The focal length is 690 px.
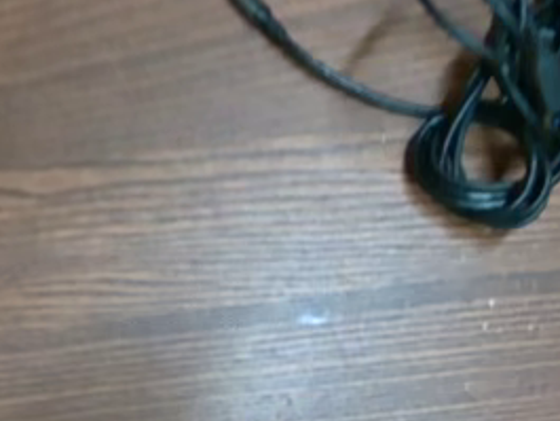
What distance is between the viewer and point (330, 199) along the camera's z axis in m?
0.31

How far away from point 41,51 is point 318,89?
129mm

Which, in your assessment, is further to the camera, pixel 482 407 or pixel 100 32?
pixel 100 32

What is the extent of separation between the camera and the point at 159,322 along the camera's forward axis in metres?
0.29

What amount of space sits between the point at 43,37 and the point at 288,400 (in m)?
0.20

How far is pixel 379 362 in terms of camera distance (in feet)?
0.96

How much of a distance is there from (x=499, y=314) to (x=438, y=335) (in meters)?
0.03

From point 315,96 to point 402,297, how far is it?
0.10 metres

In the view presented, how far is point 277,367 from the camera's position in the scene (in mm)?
288

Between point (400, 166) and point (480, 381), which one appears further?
point (400, 166)

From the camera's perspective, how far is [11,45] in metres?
0.31

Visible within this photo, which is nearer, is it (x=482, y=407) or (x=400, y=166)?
(x=482, y=407)

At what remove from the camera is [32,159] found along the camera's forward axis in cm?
30.0

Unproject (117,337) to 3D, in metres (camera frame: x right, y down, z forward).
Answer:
(-0.068, 0.053, 0.283)

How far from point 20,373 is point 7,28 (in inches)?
6.22

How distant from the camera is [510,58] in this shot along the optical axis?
301 millimetres

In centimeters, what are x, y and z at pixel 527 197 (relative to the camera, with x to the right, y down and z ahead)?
(10.4, -0.5, 29.6)

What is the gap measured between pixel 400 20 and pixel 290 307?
15.1cm

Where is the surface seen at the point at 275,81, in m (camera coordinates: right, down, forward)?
(-0.002, -0.060, 0.324)

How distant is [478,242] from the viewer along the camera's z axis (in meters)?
0.31

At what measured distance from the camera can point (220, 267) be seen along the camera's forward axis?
0.973 ft
